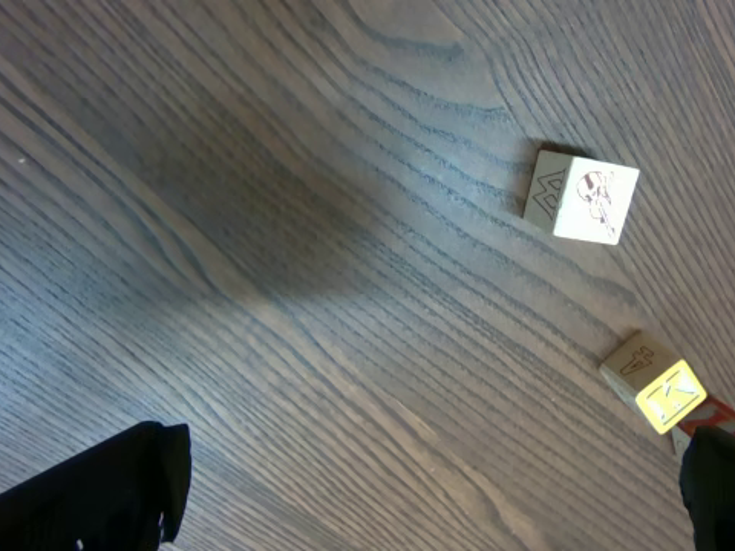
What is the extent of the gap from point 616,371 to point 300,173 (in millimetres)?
173

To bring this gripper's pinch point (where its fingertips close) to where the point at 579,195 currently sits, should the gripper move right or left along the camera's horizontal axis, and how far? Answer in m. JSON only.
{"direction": "right", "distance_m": 0.071}

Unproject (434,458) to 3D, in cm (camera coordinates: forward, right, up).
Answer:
(24.6, 3.4, -9.2)

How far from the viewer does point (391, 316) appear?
0.218m

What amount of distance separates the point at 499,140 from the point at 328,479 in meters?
0.175

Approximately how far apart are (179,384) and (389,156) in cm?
12.8

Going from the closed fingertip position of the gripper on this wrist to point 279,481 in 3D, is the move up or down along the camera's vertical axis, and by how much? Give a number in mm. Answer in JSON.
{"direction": "down", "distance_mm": 63}

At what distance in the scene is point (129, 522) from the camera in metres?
0.084

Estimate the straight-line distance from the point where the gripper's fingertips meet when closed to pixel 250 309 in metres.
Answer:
0.128

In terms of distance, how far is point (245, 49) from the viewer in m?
0.178

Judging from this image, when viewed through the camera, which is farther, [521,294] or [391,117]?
[521,294]

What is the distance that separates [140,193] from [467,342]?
0.484 feet

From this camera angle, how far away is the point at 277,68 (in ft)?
0.595

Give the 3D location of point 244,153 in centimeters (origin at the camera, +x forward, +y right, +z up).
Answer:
(18.9, -4.5, 4.5)

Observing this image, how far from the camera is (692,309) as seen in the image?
0.787ft

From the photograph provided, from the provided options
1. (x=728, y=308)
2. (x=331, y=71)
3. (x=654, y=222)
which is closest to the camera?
(x=331, y=71)

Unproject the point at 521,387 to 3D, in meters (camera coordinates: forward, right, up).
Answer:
(0.240, 0.076, -0.056)

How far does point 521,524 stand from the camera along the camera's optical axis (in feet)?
0.887

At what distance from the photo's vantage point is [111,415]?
21.5 centimetres

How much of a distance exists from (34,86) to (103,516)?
156mm

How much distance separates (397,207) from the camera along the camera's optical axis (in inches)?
8.00

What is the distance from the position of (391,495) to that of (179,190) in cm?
17.4

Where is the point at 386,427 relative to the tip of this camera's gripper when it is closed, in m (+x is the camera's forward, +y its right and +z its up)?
(0.142, 0.001, -0.039)

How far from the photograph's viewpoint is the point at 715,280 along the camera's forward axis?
0.236m

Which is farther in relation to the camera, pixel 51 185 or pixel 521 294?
pixel 521 294

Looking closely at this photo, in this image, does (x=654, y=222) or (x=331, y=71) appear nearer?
(x=331, y=71)

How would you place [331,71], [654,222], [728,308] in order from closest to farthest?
[331,71] < [654,222] < [728,308]
